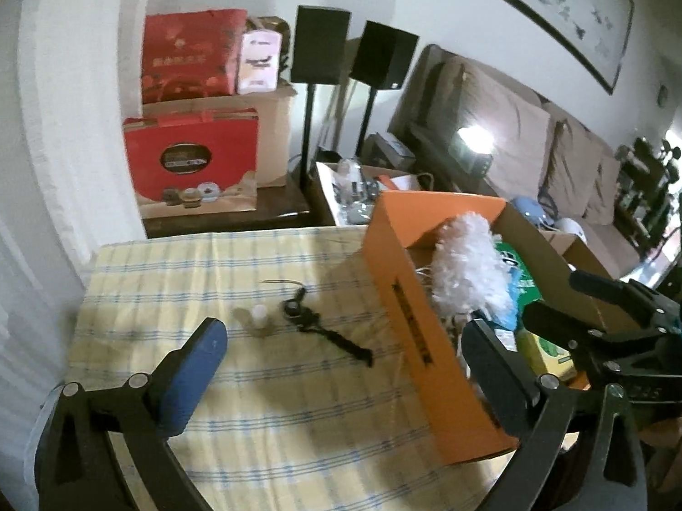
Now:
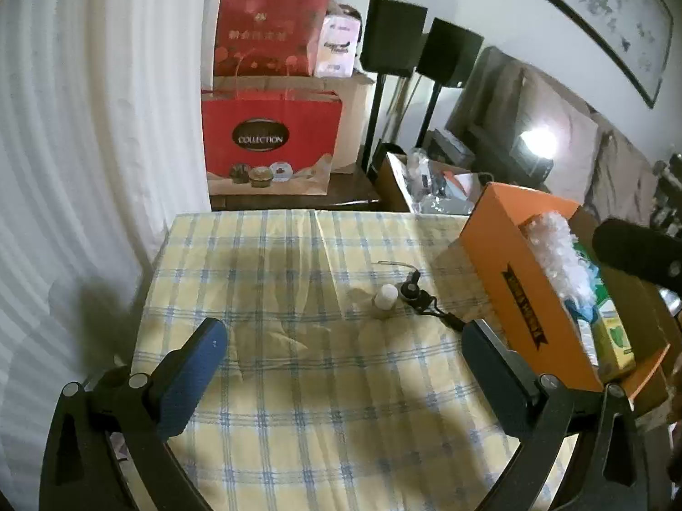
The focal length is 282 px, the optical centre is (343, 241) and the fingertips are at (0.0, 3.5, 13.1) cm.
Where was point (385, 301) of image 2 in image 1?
[255, 321]
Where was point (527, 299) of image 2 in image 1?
[413, 314]
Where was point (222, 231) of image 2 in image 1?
[134, 259]
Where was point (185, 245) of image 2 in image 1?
[105, 274]
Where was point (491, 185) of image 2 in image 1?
[382, 195]
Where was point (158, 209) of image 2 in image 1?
[83, 242]
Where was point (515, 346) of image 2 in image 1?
[410, 362]
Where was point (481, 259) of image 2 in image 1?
[377, 270]
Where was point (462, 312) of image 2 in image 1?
[349, 328]
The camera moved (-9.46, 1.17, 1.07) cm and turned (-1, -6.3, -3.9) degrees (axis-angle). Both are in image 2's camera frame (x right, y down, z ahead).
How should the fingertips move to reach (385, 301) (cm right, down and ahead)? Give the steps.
In image 1: (255, 321)
Lens distortion: small
With the camera's turn undone = (255, 321) rotated by (1, 6.3, 3.9) degrees = (283, 309)
Shift in x = 283 - 385 = -102 px
Pixels from centre = 283 - 343 = -60 px
Depth = (focal length * move right - pixels from centre * move ahead) / shift = (282 * (-9.46) - (-60) * 1.07) / (-102) = (-2667.72 - (-64.2)) / (-102) = -2603.52 / (-102) = 25.5 cm
Right of the camera ~ 3.9 cm
Down from the camera ~ 5.6 cm
From the fingertips = (right, down, depth) - fingertips = (3.9, 5.6, 25.5) - (0.0, 3.5, 13.1) = (3.9, 2.1, 12.4) cm
Between the fingers? no
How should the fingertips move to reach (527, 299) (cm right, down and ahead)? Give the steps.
In image 1: (413, 314)
Lens distortion: too large to triangulate
Depth by eye ~ 23.0 cm
Right of the camera ~ 18.1 cm
Down from the camera ~ 5.6 cm
From the fingertips = (right, down, depth) - fingertips = (18.1, 5.6, 23.0) - (0.0, 3.5, 13.1) = (18.1, 2.1, 9.9) cm
Between the fingers? no
